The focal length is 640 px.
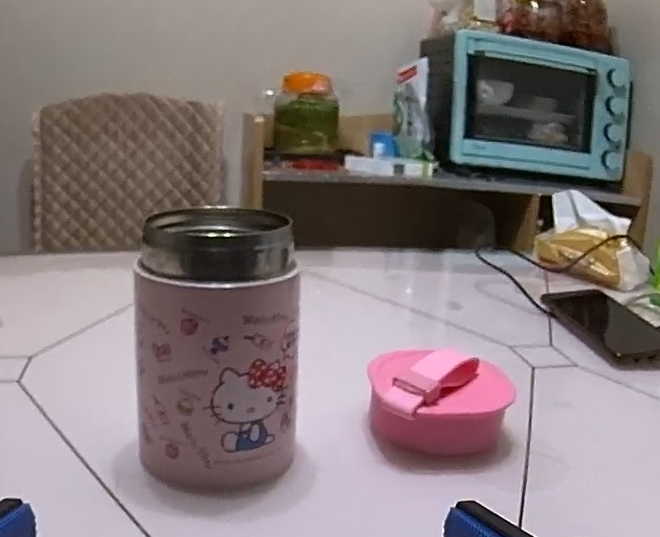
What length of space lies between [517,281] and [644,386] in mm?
282

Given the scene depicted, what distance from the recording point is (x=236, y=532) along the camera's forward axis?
0.886ft

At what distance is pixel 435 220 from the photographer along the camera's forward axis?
151.2cm

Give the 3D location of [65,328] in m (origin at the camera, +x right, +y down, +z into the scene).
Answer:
(-0.219, 0.047, 0.501)

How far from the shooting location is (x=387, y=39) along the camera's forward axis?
4.842ft

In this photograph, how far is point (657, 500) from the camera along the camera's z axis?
1.017ft

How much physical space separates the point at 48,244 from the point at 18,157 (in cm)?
27.7

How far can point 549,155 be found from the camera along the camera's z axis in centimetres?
133.5

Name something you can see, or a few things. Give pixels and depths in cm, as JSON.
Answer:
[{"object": "teal toaster oven", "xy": [529, 107], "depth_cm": 132.7}, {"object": "round tiled bench", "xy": [623, 470], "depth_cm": 34.0}, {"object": "quilted chair", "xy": [128, 171], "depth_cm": 131.7}]

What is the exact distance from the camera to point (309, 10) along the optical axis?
142.9 centimetres

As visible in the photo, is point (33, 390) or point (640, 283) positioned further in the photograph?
point (640, 283)

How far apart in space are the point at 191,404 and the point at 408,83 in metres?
1.181

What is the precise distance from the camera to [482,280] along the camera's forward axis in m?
0.720

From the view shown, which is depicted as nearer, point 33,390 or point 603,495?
point 603,495

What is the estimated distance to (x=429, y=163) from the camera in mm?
1265

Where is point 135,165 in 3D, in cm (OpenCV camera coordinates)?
(-40.7, -22.5, 132.0)

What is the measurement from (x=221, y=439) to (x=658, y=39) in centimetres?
134.1

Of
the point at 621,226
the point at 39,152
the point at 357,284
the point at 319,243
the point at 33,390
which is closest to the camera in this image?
the point at 33,390
